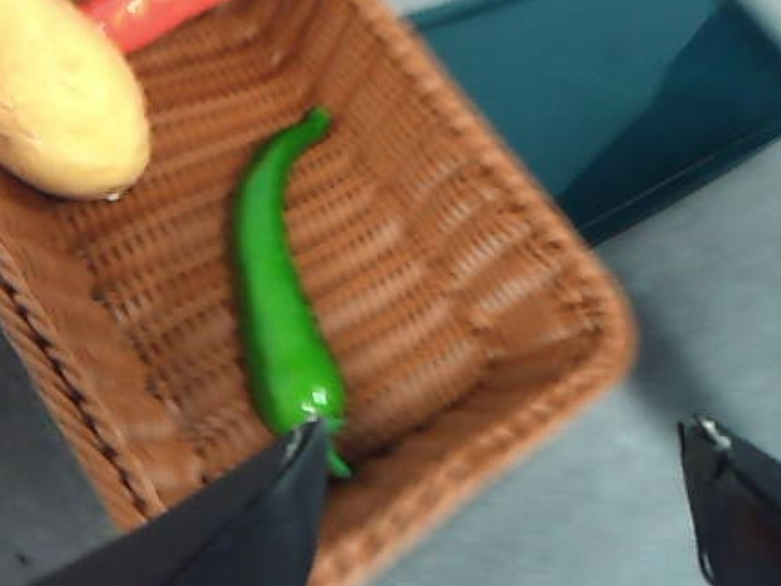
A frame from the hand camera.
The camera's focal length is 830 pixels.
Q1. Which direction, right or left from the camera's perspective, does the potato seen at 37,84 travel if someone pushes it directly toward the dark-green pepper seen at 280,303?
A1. right

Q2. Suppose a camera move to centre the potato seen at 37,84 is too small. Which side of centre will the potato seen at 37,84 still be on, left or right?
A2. left

